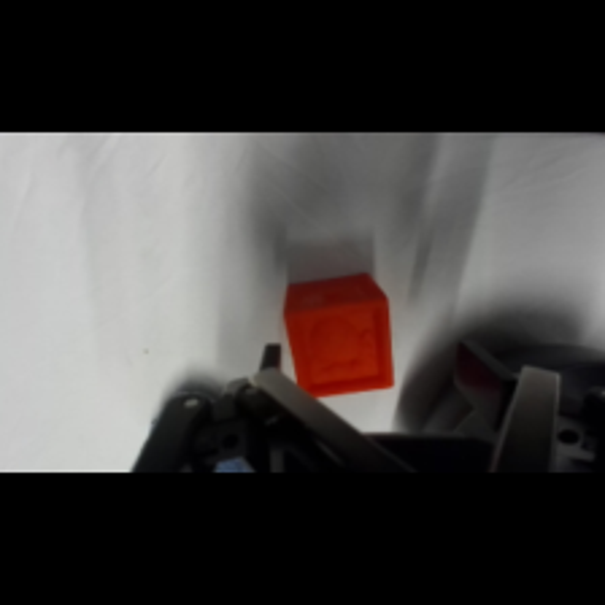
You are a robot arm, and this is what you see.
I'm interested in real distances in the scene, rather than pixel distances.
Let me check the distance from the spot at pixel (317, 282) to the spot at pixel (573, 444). ~14.7 cm
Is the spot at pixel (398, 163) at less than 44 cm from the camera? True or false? true
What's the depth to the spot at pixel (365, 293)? ~18.5 cm
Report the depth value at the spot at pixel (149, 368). ~23.1 cm
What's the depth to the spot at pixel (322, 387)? ~18.9 cm
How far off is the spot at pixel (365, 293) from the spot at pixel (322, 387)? ~6.0 cm
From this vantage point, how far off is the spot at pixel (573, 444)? ~9.8 cm
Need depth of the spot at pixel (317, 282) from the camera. ~21.3 cm
